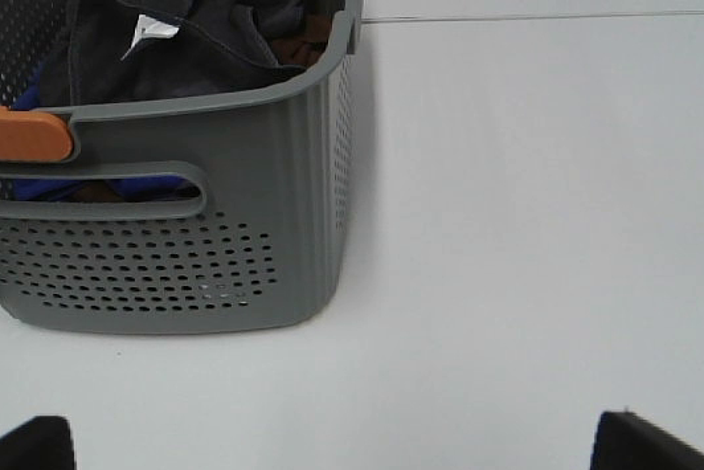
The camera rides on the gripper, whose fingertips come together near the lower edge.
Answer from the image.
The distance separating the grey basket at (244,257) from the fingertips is 25.9 cm.
